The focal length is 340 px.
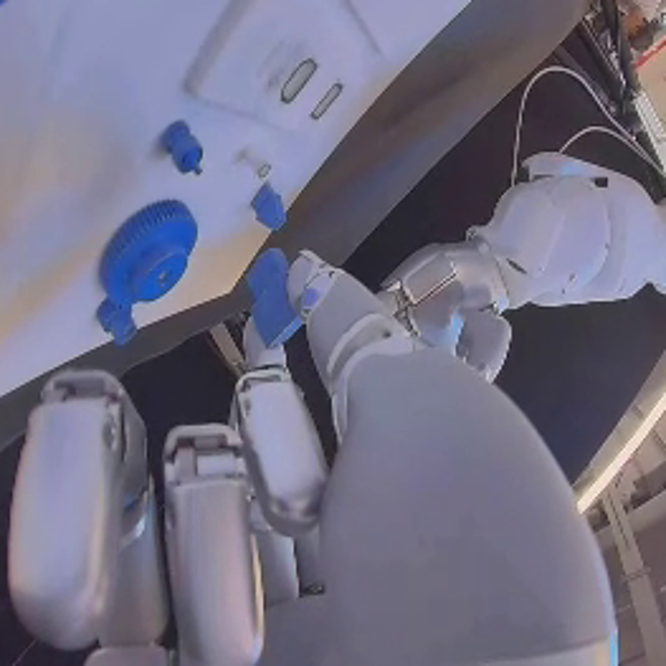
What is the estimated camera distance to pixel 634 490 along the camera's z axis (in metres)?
2.05

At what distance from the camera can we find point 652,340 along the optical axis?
1.05 meters

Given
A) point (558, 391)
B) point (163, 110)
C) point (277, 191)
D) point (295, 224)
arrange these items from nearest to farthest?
point (163, 110) < point (277, 191) < point (295, 224) < point (558, 391)

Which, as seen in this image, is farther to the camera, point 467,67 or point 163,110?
point 467,67

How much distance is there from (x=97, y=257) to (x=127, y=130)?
63mm

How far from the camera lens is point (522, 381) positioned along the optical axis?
1073 mm

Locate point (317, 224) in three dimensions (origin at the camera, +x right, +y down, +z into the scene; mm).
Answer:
(-19, -107, 415)

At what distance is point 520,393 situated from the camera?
1.07 meters

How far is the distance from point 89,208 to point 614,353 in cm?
151.7

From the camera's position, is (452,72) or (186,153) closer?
(186,153)

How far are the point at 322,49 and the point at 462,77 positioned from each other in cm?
24.7

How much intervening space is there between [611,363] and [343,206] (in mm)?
1255

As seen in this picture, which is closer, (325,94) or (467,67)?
(325,94)

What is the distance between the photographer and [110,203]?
13.7cm

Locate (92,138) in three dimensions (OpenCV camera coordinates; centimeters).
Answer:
(-9.0, -6.1, 10.4)

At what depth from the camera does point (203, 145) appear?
16.2 cm

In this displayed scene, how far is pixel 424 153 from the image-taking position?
0.49m

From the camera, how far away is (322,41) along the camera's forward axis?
15.1 centimetres

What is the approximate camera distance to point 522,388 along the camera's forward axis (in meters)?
1.07

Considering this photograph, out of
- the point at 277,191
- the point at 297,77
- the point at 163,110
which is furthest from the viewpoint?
the point at 277,191

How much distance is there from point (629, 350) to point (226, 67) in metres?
1.54

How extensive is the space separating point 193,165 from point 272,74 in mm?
50

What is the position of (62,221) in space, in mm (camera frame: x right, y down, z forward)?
(-114, -41, 118)
